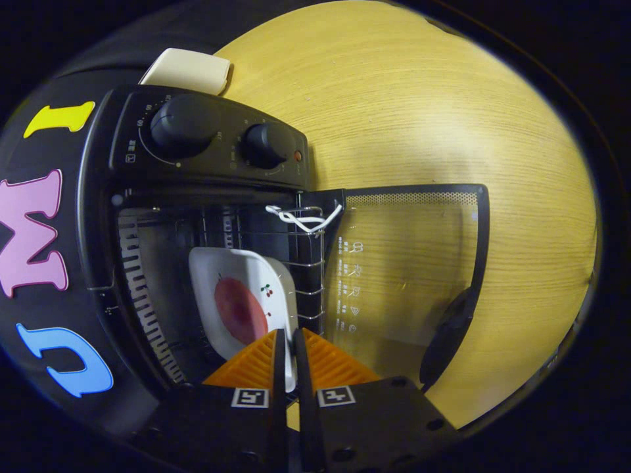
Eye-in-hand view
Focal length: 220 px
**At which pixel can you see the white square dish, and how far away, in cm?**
(244, 302), 17.9 centimetres

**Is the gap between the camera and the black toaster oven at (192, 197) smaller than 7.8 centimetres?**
no

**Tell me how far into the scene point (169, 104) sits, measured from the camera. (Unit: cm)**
about 6.7 centimetres

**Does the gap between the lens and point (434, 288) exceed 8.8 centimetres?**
yes

